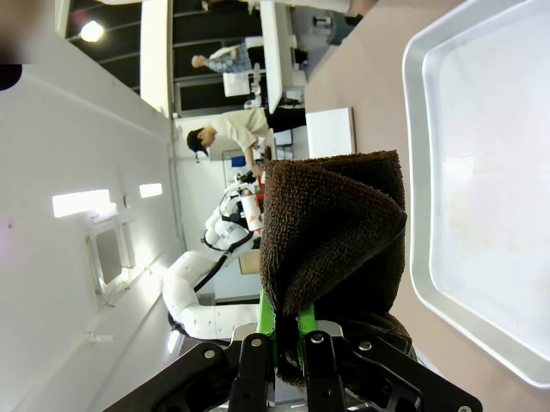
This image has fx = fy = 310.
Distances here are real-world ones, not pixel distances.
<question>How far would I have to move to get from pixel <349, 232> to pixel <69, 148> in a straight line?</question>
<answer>Approx. 2.77 m</answer>
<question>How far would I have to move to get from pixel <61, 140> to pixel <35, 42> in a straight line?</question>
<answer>Approx. 0.85 m</answer>
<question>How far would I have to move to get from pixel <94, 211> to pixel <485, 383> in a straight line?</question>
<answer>Approx. 3.00 m</answer>
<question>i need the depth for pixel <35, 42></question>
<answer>Approx. 1.59 m</answer>
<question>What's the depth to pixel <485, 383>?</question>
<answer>Approx. 0.28 m</answer>
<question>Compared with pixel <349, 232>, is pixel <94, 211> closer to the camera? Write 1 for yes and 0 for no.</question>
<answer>0</answer>
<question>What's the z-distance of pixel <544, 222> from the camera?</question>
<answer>Approx. 0.21 m</answer>
